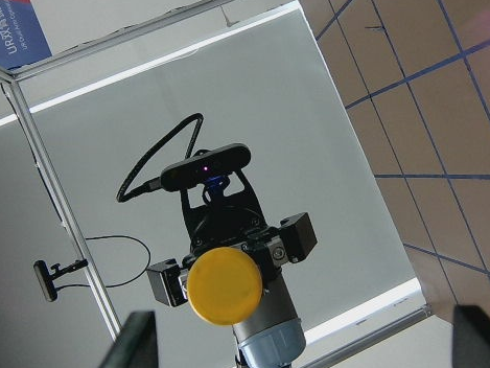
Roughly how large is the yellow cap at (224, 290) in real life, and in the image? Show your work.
Real size ≈ 3.8 cm
Opposite edges: (224, 247), (224, 324)
Apparent size = 324 − 247 = 77 px
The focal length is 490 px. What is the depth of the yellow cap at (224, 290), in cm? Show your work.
Distance = focal length × real size ÷ apparent size = 490 × 3.8 ÷ 77 = 24.2 cm
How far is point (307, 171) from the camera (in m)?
2.56
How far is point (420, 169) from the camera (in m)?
1.23
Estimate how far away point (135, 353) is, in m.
0.12
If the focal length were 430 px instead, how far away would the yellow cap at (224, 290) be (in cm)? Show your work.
Distance = focal length × real size ÷ apparent size = 430 × 3.8 ÷ 77 = 21.2 cm
